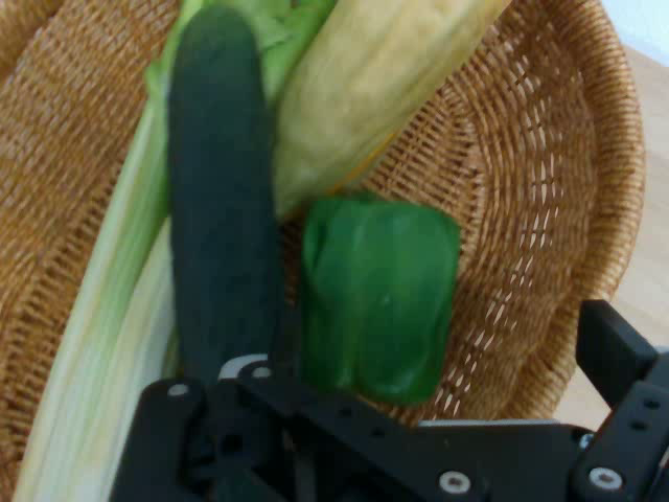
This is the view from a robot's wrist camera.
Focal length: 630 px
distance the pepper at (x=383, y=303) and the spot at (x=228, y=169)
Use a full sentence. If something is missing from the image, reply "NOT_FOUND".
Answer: Measured in 3D, the distance from the pepper at (x=383, y=303) to the spot at (x=228, y=169) is 8.0 centimetres.
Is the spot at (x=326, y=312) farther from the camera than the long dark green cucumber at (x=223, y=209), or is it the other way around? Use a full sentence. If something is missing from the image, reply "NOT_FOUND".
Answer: Of the spot at (x=326, y=312) and the long dark green cucumber at (x=223, y=209), the camera is farther from the spot at (x=326, y=312).
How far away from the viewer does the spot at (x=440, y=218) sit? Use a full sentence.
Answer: From where the picture was taken, the spot at (x=440, y=218) is about 24.5 centimetres away.
